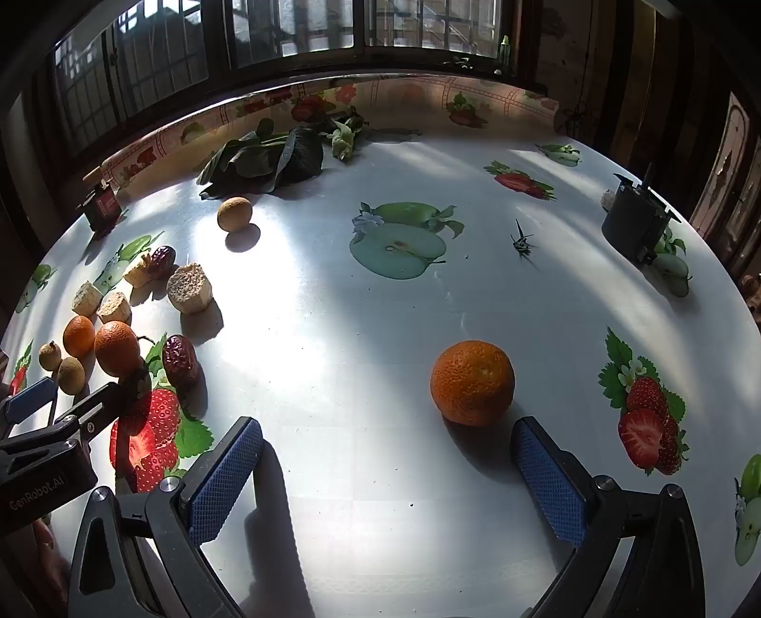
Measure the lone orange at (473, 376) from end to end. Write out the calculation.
Actual size ≈ 3.2 cm
Opposite edges: (464, 425), (480, 340)
Apparent size = √((480 − 464)² + (425 − 340)²) = 86 px
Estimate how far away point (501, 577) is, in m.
0.076
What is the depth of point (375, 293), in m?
0.156
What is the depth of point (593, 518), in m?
0.049
